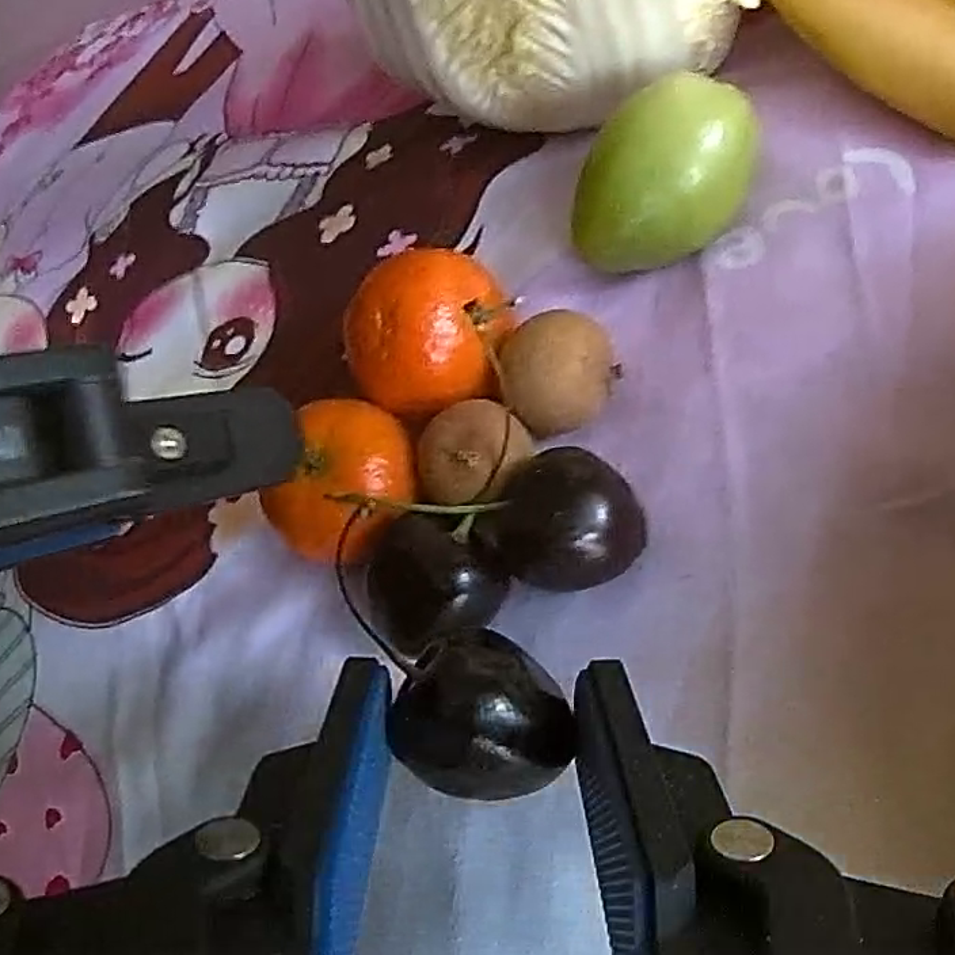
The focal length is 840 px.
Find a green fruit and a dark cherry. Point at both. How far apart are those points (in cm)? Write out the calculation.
Green fruit: at (672, 164), depth ~ 17.2 cm
Dark cherry: at (483, 722), depth ~ 11.0 cm
Offset in the image plane ~ 11.0 cm
Depth offset = 17.2 - 11.0 = 6.2 cm
Total distance = sqrt(offset in the image plane**2 + depth offset**2) = sqrt(11.0**2 + 6.2**2) = 12.6 cm
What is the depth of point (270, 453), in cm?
14.6
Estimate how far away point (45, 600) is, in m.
0.224
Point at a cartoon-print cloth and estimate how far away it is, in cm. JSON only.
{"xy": [830, 403], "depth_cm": 15.8}
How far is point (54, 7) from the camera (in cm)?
67.3
